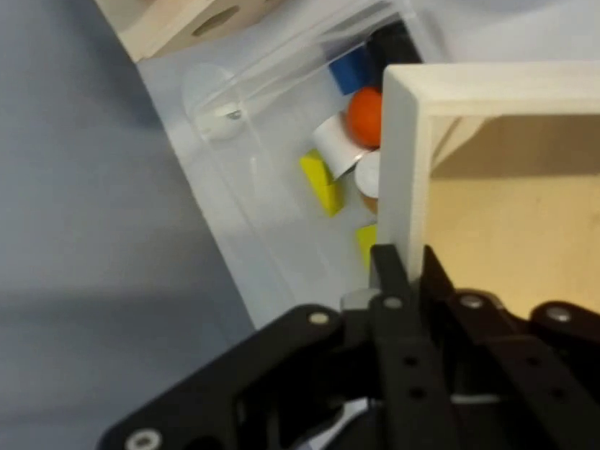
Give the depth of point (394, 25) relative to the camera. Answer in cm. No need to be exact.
43
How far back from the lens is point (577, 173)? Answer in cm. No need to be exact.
21
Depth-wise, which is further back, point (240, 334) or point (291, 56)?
point (240, 334)
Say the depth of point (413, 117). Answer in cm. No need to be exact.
14
